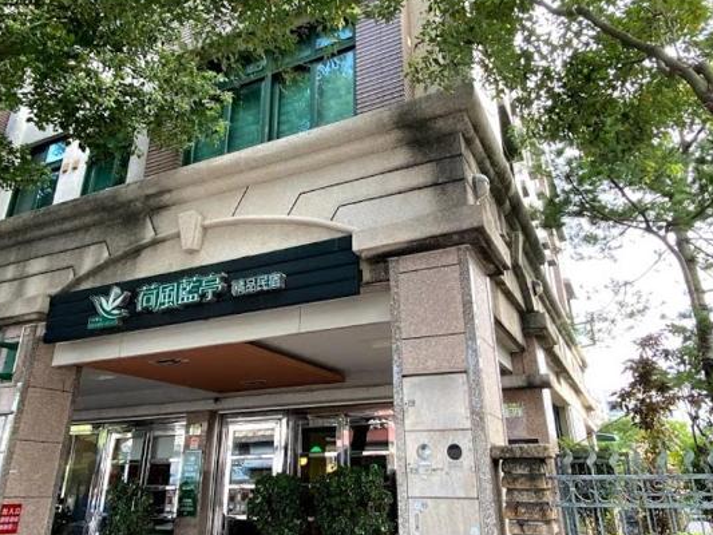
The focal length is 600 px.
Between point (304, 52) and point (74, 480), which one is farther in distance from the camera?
point (74, 480)

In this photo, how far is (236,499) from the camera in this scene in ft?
37.4

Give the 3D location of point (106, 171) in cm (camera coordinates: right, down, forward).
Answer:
(-427, -165, 1012)

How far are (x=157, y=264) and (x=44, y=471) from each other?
10.4 feet

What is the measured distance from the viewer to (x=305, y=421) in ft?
36.9

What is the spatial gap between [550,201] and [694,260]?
116 inches

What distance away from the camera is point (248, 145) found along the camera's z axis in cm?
887

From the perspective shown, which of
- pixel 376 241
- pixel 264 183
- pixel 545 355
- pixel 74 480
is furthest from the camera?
pixel 74 480

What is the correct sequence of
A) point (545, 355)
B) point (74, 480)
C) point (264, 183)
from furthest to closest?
point (74, 480) → point (545, 355) → point (264, 183)

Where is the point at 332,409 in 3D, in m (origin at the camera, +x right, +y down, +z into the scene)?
(-0.45, 2.55, 10.98)

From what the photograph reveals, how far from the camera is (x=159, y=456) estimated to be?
1229cm

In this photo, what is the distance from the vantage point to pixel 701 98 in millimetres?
5467

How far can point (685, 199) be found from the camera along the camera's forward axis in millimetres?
10253

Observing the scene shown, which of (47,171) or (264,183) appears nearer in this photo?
(264,183)

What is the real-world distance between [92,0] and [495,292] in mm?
6002

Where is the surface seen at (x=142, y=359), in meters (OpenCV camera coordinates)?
(-3.03, 1.27, 8.52)

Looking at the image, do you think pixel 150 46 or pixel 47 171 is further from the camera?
pixel 47 171

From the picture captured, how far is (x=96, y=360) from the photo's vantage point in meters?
8.42

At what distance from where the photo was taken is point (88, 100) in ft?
27.9

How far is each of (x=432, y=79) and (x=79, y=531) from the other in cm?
1188

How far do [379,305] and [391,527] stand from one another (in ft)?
13.6

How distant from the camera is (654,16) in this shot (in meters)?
7.52

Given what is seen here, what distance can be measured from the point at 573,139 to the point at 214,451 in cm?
849
